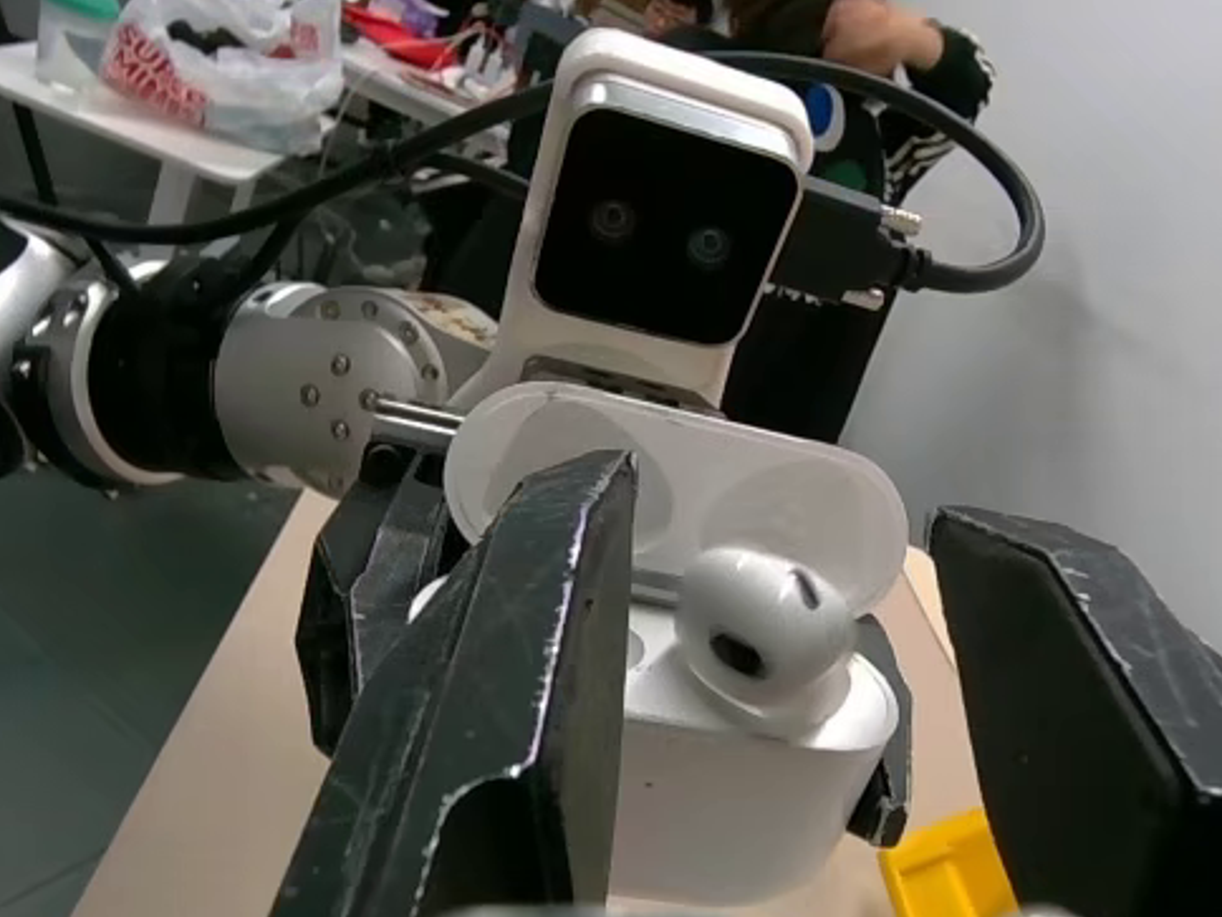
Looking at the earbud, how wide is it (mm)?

Approximately 20 millimetres

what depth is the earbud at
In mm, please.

Approximately 103 millimetres

